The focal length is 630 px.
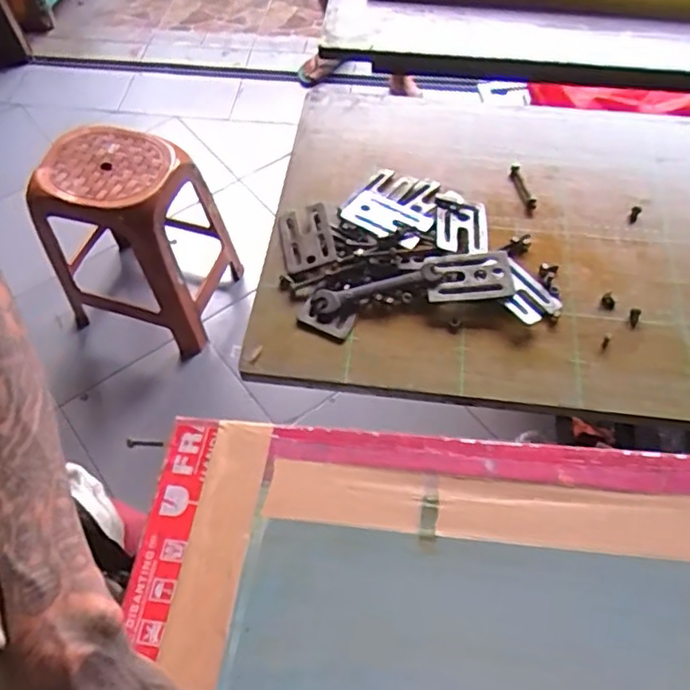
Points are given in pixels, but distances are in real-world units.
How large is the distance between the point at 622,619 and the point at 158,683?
0.970 ft

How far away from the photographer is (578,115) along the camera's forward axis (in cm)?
71.6

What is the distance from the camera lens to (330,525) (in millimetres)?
478

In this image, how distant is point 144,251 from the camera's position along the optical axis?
4.503ft

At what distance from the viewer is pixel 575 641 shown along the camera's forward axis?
0.412 m

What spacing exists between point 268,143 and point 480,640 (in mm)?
1780

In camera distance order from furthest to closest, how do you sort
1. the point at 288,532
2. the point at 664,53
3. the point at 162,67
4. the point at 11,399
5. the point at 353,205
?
1. the point at 162,67
2. the point at 664,53
3. the point at 353,205
4. the point at 288,532
5. the point at 11,399

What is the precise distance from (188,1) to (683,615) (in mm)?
2558

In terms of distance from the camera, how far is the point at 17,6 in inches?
79.22

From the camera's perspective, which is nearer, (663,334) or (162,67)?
(663,334)

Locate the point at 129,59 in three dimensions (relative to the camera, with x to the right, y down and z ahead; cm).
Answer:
(-74.4, -98.6, 216.6)

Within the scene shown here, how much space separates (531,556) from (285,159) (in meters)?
1.630

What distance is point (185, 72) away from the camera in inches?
85.49

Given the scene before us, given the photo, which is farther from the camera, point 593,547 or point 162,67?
point 162,67

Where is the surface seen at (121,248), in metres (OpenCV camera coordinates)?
(-0.630, -0.271, 1.769)

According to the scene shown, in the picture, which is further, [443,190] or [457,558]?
[443,190]

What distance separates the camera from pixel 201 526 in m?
0.498

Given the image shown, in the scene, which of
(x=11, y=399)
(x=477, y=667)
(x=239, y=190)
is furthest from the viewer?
(x=239, y=190)

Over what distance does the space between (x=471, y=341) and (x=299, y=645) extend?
0.946 feet

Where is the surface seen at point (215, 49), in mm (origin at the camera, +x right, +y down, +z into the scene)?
(-459, -1050, 2227)

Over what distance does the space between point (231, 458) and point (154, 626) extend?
0.136 metres

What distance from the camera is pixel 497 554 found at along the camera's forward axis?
0.449 meters

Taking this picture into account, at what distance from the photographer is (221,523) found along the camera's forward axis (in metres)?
0.495
